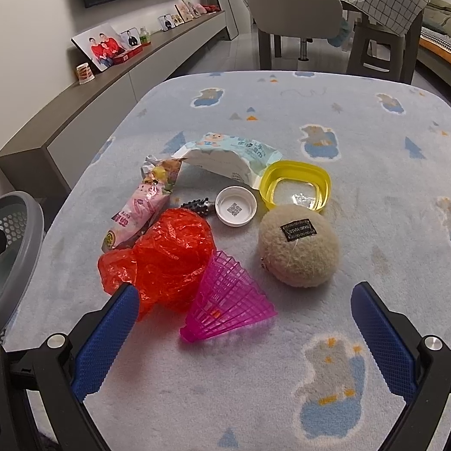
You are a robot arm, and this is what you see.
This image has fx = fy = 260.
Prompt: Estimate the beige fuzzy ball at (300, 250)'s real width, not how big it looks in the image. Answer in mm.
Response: It's about 65 mm across.

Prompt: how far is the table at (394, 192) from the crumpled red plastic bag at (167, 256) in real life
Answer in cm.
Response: That's roughly 25.7 cm.

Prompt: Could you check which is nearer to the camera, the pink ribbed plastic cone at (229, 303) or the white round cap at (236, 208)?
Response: Closer: the pink ribbed plastic cone

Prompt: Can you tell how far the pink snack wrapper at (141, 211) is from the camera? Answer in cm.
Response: About 24.2 cm.

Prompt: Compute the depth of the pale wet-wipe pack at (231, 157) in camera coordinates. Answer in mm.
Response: 277 mm.

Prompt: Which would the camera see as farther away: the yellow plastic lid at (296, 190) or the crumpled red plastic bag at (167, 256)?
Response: The yellow plastic lid is further away.

